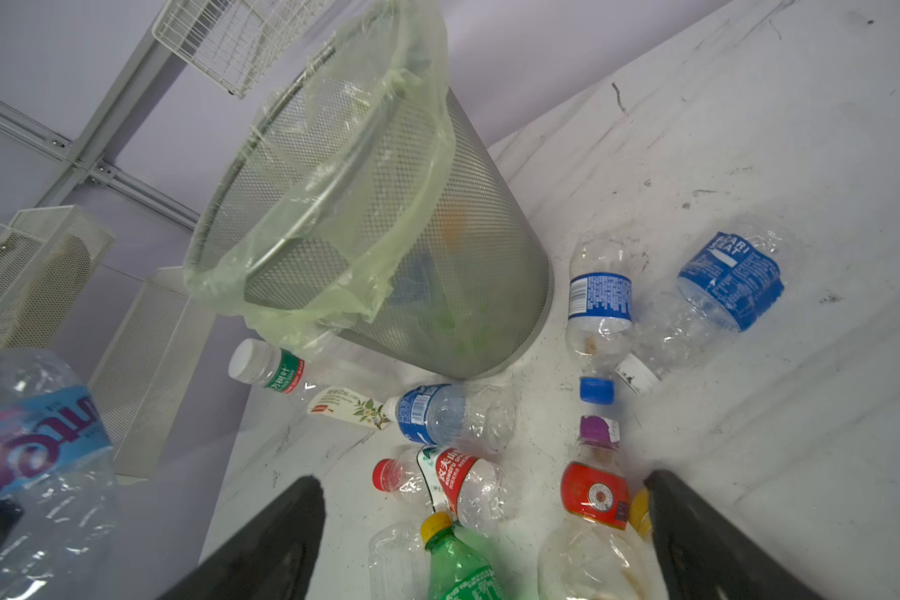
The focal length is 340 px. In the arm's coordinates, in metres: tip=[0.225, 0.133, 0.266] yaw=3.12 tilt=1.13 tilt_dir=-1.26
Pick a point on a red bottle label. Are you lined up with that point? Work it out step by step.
Red bottle label: at (593, 489)
Going straight down, the gripper lands at: (661, 508)
Offset right in the image ~ -0.034 m
Offset up in the image ~ 0.011 m
Image right, in the arm's axes = (cos(yaw), sin(yaw)) = (cos(3.12), sin(3.12)) = (-1.000, 0.022)
Image up, in the arm's axes = (-sin(yaw), cos(yaw)) = (-0.022, -1.000)
Move = offset right * image right + offset up * image up = -0.034 * (-1.000, 0.022) + 0.011 * (-0.022, -1.000) = (0.034, -0.012) m
Goal = tip + move = (0.225, 0.133) + (0.034, -0.012) = (0.259, 0.121) m
Distance to move = sqrt(0.034**2 + (-0.012)**2) = 0.036 m
Lined up (within 0.02 m)? 0.036 >= 0.02, so no
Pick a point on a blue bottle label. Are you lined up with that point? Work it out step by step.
Blue bottle label: at (738, 275)
Going straight down, the gripper lands at: (661, 508)
Offset right in the image ~ 0.102 m
Offset up in the image ~ 0.139 m
Image right, in the arm's axes = (cos(yaw), sin(yaw)) = (cos(3.12), sin(3.12)) = (-1.000, 0.022)
Image up, in the arm's axes = (-sin(yaw), cos(yaw)) = (-0.022, -1.000)
Move = offset right * image right + offset up * image up = 0.102 * (-1.000, 0.022) + 0.139 * (-0.022, -1.000) = (-0.105, -0.137) m
Goal = tip + move = (0.225, 0.133) + (-0.105, -0.137) = (0.120, -0.004) m
Distance to move = sqrt((-0.105)**2 + (-0.137)**2) = 0.173 m
Lined up (within 0.02 m)? 0.173 >= 0.02, so no
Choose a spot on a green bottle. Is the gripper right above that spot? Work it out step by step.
Green bottle: at (464, 586)
Going straight down, the gripper lands at: (661, 508)
Offset right in the image ~ -0.152 m
Offset up in the image ~ -0.049 m
Image right, in the arm's axes = (cos(yaw), sin(yaw)) = (cos(3.12), sin(3.12)) = (-1.000, 0.022)
Image up, in the arm's axes = (-sin(yaw), cos(yaw)) = (-0.022, -1.000)
Move = offset right * image right + offset up * image up = -0.152 * (-1.000, 0.022) + (-0.049) * (-0.022, -1.000) = (0.153, 0.046) m
Goal = tip + move = (0.225, 0.133) + (0.153, 0.046) = (0.378, 0.179) m
Distance to move = sqrt(0.153**2 + 0.046**2) = 0.160 m
Lined up (within 0.02 m)? 0.160 >= 0.02, so no
